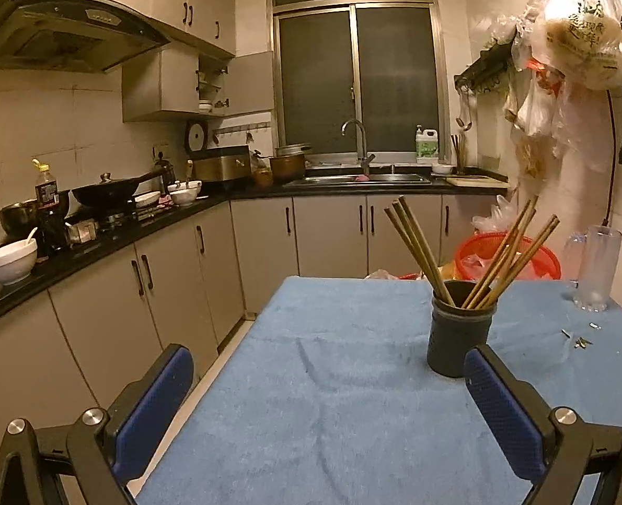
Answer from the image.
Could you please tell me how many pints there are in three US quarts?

Six pints

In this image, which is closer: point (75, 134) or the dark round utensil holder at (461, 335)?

The dark round utensil holder at (461, 335).

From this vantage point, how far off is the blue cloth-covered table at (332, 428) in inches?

About 11.7 inches.

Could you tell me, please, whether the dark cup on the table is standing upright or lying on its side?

The dark cup is standing upright.

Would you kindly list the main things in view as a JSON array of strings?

["table with blue cloth", "dark cup", "wooden chopsticks", "clear pitcher", "red basket", "cabinets", "black countertop", "sink", "faucet", "wok", "range hood", "window", "white bowls", "plastic bags", "bottles", "gripper fingers"]

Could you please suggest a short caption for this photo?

A home kitchen seen past gripper fingers

